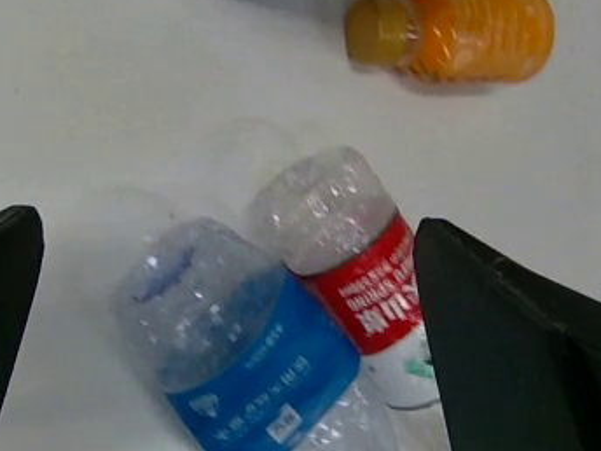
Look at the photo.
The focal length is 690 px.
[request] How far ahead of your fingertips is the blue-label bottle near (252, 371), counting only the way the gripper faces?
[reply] 3.2 cm ahead.
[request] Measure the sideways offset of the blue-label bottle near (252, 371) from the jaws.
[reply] It's 0.6 cm right.
